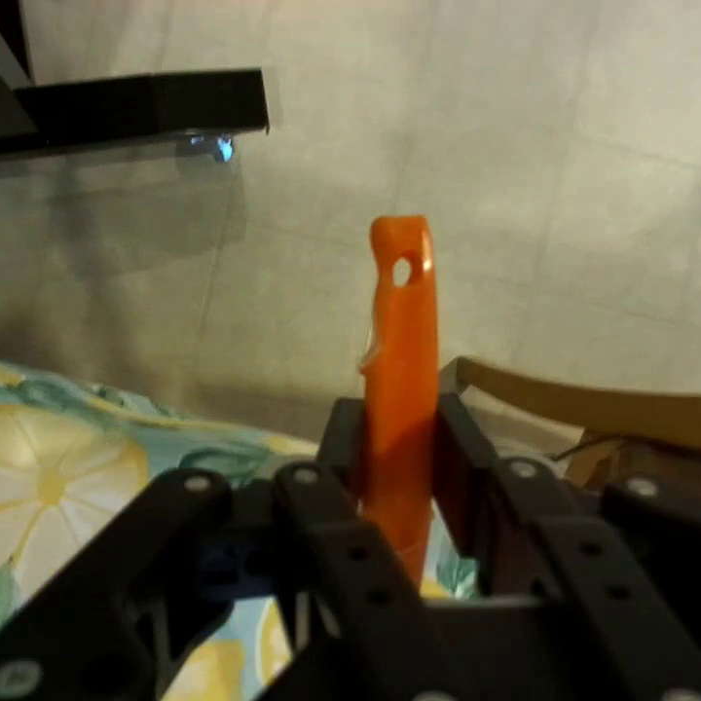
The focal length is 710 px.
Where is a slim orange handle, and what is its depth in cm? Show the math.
Location: (402, 356)
Edge pixels: (365, 397), (436, 401)
Span in pixels = √((436 - 365)² + (401 - 397)²) = 71 px
True span ≈ 1.5 cm
Depth = focal length · true span / span in pixels = 710 · 1.5 / 71 = 15.0 cm
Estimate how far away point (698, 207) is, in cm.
106.1
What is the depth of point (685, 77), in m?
1.056
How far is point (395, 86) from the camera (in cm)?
101.8
